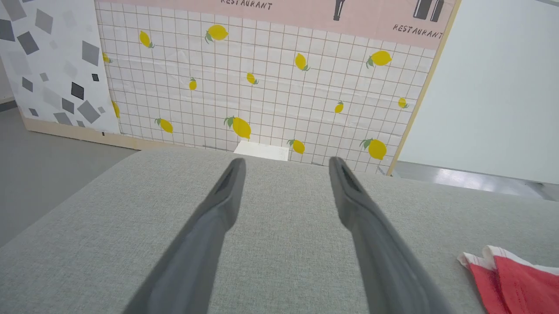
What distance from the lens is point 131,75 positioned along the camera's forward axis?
0.846m

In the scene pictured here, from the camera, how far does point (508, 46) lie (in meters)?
0.835

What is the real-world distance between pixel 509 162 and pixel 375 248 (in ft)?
5.141

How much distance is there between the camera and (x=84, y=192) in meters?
0.298

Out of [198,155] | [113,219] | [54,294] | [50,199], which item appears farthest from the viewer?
[50,199]

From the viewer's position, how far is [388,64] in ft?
2.472

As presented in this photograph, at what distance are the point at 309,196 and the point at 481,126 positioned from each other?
3.858ft

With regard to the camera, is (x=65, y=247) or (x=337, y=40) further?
(x=337, y=40)

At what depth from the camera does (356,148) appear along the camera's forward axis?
2.972ft

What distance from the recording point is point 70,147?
972 mm

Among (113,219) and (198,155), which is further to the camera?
(198,155)

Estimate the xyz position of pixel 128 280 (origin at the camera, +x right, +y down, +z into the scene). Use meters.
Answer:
(-0.136, 0.121, 0.188)

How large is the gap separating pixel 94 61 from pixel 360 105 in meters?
1.068

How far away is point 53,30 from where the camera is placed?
30.83 inches

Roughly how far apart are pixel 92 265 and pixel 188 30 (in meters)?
0.784

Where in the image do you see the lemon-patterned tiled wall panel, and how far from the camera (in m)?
(270, 87), 0.823 m

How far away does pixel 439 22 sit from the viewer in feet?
2.244

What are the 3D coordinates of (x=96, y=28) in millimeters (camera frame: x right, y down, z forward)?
(-679, -450, 769)

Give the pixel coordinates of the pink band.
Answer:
[296,10]
